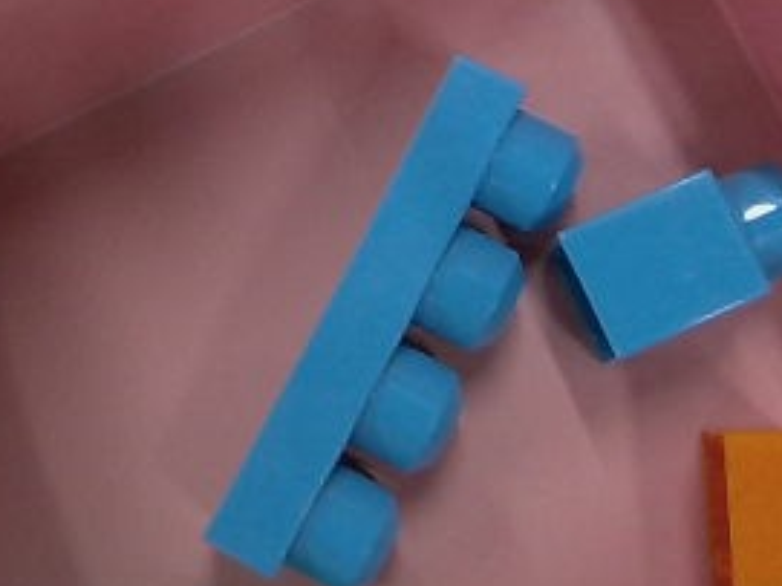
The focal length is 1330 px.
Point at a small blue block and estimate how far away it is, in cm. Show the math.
Pixel: (365, 391)
Endpoints: (286, 563), (522, 113)
Size in pixels = √((522 − 286)² + (563 − 113)²) = 508 px
Actual size ≈ 11.9 cm
Distance from the camera = focal length × actual size / size in pixels = 1330 × 11.9 / 508 = 31.2 cm
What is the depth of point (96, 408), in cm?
34.8
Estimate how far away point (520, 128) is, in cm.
32.0
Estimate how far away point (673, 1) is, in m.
0.35
